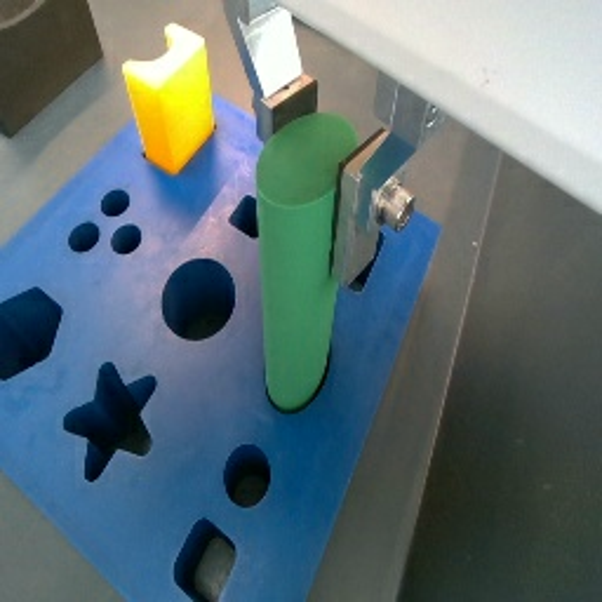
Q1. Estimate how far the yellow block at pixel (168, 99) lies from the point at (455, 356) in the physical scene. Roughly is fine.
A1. About 236 mm, straight-line.

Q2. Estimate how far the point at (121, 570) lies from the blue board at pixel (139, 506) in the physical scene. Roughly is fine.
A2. About 20 mm, straight-line.

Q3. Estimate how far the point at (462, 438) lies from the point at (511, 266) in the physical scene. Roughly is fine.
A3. About 116 mm, straight-line.

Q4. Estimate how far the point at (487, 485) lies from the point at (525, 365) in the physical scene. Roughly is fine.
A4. About 60 mm, straight-line.

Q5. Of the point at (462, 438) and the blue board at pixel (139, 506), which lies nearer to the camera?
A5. It looks like the blue board at pixel (139, 506) is nearer.

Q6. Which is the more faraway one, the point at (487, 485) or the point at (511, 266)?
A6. The point at (511, 266) is more distant.

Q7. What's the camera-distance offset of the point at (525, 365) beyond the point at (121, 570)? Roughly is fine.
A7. The point at (525, 365) is 63 mm farther back.

